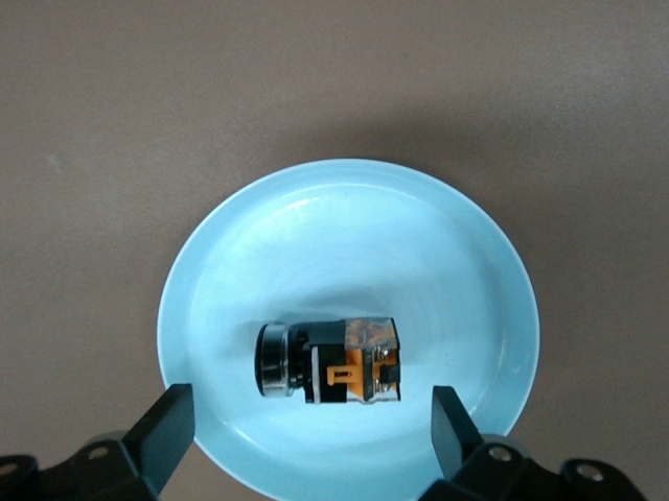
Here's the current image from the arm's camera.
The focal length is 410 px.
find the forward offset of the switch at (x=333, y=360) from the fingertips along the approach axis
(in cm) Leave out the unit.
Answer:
1.7
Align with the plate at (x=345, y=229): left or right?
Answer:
right
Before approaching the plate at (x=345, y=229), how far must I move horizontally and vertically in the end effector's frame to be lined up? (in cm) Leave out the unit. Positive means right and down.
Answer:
(1.4, -7.2)
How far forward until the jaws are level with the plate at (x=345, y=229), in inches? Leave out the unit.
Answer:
1.5
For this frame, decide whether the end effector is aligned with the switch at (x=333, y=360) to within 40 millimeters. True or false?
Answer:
true
